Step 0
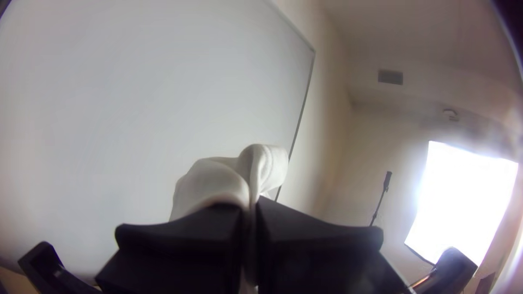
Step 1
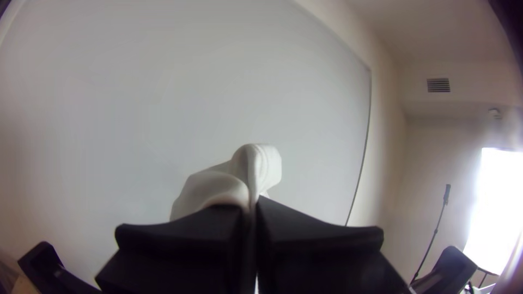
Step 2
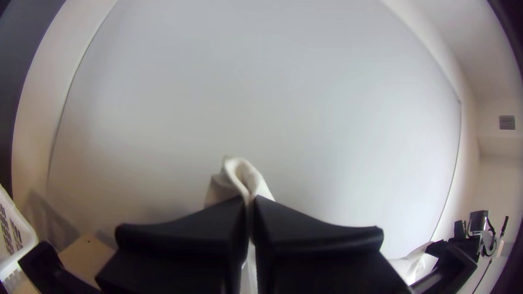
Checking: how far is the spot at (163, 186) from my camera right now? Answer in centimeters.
About 43.0 centimetres.
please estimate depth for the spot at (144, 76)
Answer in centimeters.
About 40.6 centimetres.
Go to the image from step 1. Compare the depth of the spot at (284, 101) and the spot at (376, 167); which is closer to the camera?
The spot at (284, 101).
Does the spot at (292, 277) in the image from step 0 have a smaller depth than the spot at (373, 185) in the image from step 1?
Yes.
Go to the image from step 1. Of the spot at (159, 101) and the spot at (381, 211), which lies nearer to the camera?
The spot at (159, 101).
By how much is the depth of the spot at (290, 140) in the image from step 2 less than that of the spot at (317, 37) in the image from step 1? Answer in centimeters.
23.9 centimetres.
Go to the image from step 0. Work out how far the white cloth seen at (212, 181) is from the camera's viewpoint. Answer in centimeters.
About 9.4 centimetres.
